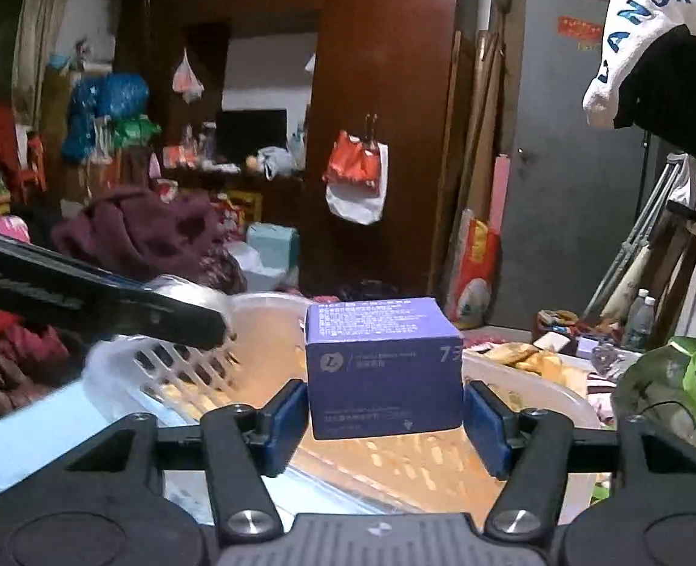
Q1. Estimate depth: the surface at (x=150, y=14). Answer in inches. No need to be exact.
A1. Around 108 in.

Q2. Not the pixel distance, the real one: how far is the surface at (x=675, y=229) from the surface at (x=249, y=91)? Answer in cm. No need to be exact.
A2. Straight line: 283 cm.

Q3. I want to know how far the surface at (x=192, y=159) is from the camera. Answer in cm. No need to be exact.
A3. It's roughly 289 cm from the lens.

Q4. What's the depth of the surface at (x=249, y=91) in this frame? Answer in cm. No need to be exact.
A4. I'd estimate 303 cm.

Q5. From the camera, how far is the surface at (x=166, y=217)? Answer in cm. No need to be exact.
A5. Roughly 99 cm.

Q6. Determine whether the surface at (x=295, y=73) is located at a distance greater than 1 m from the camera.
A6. Yes

